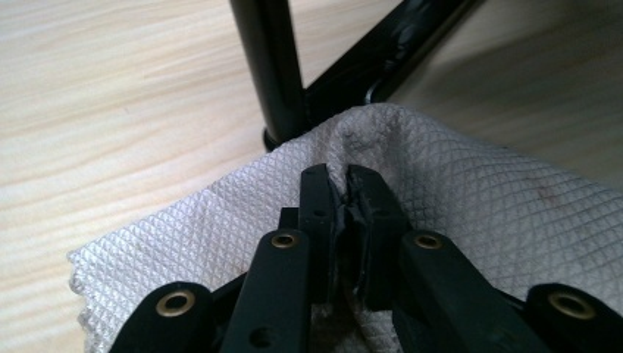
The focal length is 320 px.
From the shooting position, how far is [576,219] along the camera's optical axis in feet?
0.296

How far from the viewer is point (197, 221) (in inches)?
4.15

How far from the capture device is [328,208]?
0.082m

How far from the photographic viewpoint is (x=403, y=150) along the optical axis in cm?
11.3

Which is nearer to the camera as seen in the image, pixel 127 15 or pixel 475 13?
pixel 475 13

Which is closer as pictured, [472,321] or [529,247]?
[472,321]

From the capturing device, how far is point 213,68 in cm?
18.1

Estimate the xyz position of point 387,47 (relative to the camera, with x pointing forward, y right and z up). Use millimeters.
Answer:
(158, 38, 64)

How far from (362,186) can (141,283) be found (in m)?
0.071

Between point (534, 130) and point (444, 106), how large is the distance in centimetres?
3.7

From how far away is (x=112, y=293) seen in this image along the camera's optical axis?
0.093 m

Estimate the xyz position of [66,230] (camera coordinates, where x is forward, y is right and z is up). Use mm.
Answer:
(131, -101, -22)

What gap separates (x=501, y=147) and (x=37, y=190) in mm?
203

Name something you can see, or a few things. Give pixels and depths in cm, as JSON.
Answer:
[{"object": "white cloth", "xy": [470, 214], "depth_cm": 9.4}]

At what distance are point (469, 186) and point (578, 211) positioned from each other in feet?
0.099

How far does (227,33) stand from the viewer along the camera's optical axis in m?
0.201

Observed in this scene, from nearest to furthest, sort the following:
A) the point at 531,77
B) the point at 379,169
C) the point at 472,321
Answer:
the point at 472,321, the point at 379,169, the point at 531,77

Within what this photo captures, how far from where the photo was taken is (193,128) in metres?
0.156
